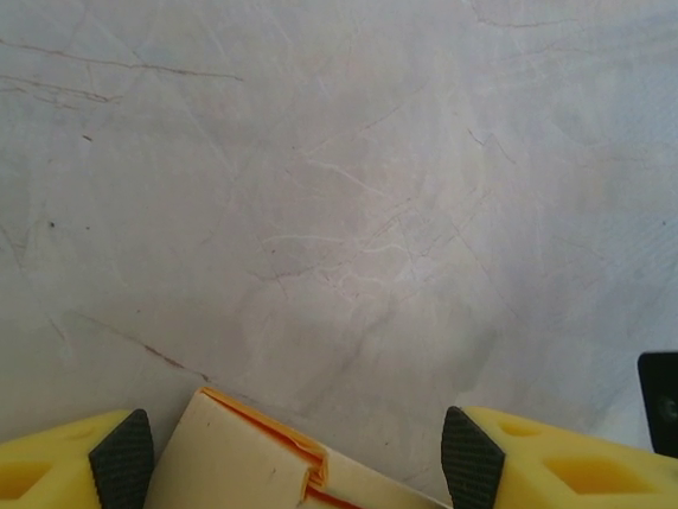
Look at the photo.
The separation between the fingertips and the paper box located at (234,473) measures 1.7 centimeters.
